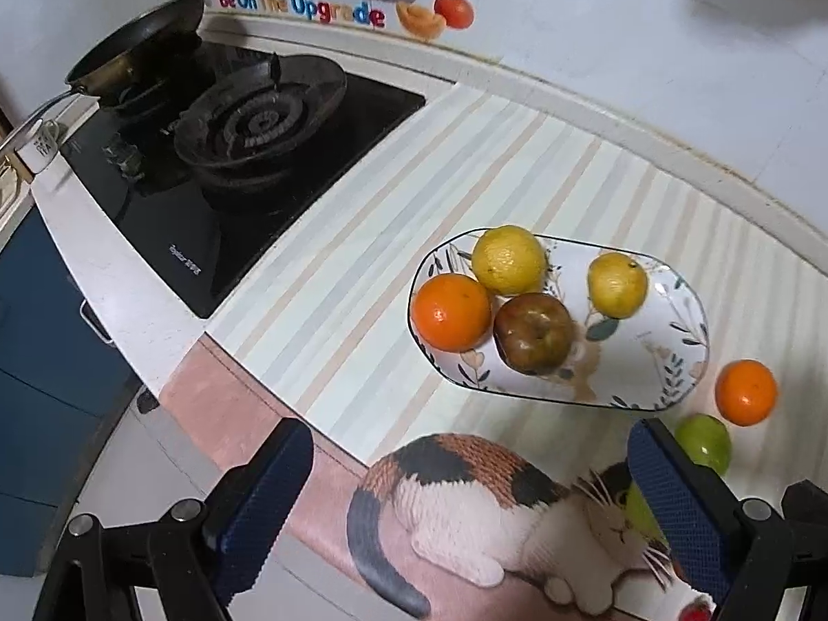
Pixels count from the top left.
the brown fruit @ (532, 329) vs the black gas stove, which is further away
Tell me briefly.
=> The black gas stove is further away.
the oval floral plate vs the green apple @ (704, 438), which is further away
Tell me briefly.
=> The oval floral plate is further away.
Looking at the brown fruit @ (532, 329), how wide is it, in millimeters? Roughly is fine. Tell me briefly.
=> Somewhere near 62 millimeters.
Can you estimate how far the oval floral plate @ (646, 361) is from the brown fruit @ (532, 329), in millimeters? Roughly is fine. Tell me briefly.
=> Roughly 131 millimeters in a straight line.
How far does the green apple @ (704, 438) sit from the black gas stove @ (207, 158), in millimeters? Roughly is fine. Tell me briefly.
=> Around 612 millimeters.
